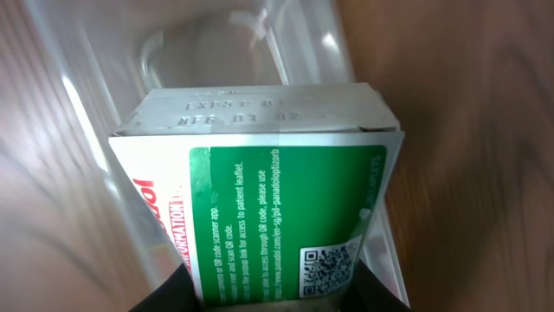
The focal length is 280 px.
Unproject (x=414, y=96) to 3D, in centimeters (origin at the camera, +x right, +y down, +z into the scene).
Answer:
(13.2, -5.5, 26.4)

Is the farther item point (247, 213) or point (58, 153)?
point (58, 153)

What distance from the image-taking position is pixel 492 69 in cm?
27.5

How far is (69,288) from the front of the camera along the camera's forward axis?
23.1 centimetres

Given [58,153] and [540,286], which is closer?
[58,153]

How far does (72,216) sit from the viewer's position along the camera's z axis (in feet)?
0.733

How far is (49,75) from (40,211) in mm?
105

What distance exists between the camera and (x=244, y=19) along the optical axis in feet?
0.743

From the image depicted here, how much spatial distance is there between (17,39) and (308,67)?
21.8 cm

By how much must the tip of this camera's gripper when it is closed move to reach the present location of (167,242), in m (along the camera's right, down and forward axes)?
(-0.092, 0.040, 0.146)

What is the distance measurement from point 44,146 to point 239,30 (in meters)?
0.176

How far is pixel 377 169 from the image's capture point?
5.1 centimetres

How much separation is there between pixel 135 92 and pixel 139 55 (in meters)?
0.028

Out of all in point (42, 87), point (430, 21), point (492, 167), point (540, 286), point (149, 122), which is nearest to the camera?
point (149, 122)

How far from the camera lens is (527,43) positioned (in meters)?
0.279

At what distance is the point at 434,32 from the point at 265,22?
159mm

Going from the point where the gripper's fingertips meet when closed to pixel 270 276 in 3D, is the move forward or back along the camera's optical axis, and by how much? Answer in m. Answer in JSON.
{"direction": "back", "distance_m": 0.035}

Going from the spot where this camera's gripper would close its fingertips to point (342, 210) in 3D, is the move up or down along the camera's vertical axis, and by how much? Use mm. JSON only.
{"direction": "up", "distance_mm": 24}

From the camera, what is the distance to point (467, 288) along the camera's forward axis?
31.1cm

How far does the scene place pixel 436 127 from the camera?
0.274 meters

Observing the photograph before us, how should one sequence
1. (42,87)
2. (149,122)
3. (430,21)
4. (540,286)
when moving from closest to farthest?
(149,122)
(42,87)
(430,21)
(540,286)

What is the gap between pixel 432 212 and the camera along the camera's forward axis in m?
0.287

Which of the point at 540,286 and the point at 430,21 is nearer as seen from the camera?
the point at 430,21

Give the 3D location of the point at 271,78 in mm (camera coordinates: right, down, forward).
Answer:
(-3, -64, 237)

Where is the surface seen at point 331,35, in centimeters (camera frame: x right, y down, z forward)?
(5.0, -10.2, 24.2)

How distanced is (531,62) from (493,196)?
14.1 centimetres

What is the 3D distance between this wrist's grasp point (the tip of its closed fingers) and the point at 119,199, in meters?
0.184
